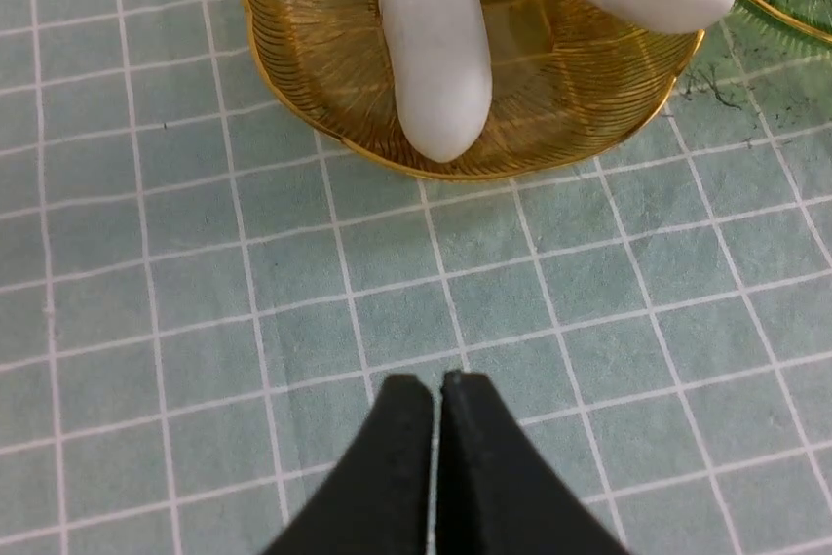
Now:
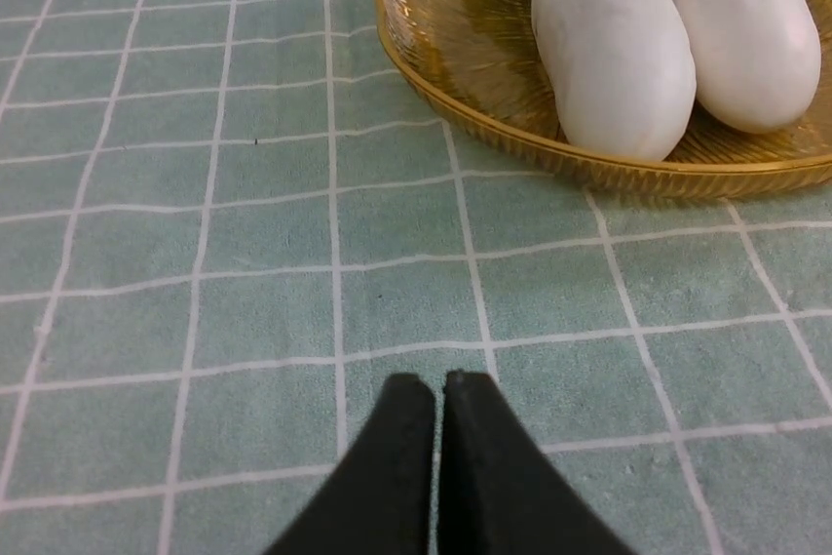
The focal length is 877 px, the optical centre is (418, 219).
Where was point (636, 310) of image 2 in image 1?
[443, 260]
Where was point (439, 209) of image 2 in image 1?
[310, 184]
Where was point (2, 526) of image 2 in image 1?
[66, 450]
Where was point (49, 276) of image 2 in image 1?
[40, 266]
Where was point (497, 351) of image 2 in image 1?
[355, 300]
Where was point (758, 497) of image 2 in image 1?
[505, 385]
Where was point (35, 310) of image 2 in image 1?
[39, 295]
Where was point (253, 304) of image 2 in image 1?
[191, 278]
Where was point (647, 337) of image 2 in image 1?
[449, 281]
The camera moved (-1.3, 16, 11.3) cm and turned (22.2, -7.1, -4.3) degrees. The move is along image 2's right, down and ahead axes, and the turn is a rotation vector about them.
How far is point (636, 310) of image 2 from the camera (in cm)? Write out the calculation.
Same point in image 1: (443, 260)
Lens distortion: small
Corrected for the turn = (443, 260) rotated by (-22.2, 7.1, 4.3) degrees = (545, 635)
Parallax in y = 635 - 310 = 325 px
Pixels from centre = 635 - 219 = 416 px
Depth = (focal length * move down - pixels from centre * move ahead) / parallax = (877 * 16 - 416 * 11.3) / 325 = (14032 - 4700.8) / 325 = 9331.2 / 325 = 28.7 cm
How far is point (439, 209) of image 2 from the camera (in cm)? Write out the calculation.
Same point in image 1: (310, 184)
Lens distortion: small
Corrected for the turn = (310, 184) rotated by (-22.2, 7.1, 4.3) degrees = (407, 531)
Parallax in y = 531 - 209 = 322 px
Pixels from centre = 531 - 219 = 312 px
Depth = (focal length * move down - pixels from centre * move ahead) / parallax = (877 * 16 - 312 * 11.3) / 322 = (14032 - 3525.6) / 322 = 10506.4 / 322 = 32.6 cm
